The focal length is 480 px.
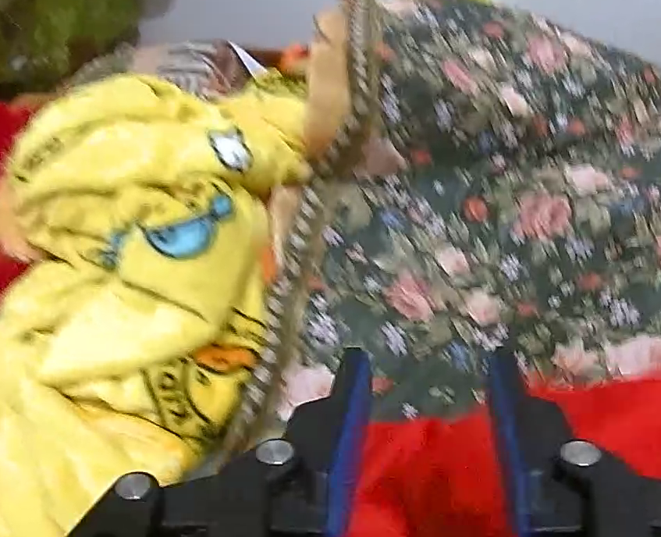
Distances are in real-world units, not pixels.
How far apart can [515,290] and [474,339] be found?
7.5 centimetres

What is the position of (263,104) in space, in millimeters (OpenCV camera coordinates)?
(-74, -167, 474)

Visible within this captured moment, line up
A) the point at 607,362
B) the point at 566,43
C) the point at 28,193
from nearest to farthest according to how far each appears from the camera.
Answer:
1. the point at 607,362
2. the point at 28,193
3. the point at 566,43

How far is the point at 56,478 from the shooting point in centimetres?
25.0

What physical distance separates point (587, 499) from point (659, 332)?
0.978 ft

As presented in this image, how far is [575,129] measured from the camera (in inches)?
20.18

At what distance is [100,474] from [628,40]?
1.563m

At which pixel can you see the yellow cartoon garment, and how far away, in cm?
(119,238), 35.4 cm

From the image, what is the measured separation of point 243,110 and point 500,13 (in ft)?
1.241

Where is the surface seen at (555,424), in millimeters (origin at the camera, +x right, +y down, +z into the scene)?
(44, 32, 86)

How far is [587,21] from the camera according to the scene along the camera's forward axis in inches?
44.06

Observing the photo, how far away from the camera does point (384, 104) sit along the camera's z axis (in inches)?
18.00

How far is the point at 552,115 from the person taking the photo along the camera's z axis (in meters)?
0.509

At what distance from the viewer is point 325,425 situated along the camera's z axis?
0.095 metres

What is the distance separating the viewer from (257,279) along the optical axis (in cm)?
39.6

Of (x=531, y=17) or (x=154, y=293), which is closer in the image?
(x=154, y=293)

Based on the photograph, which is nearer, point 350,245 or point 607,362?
point 607,362

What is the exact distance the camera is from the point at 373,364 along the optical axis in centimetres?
38.7
